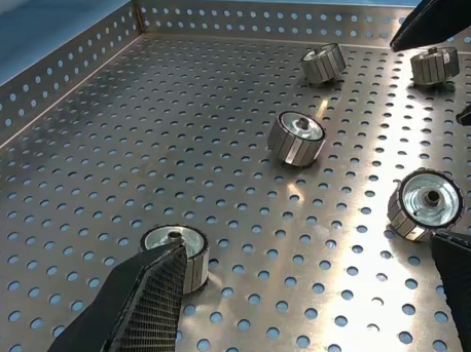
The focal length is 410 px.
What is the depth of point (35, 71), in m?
0.361
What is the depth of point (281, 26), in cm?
43.6
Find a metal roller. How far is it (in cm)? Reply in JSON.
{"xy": [295, 140], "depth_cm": 27.1}
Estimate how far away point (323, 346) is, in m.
0.205
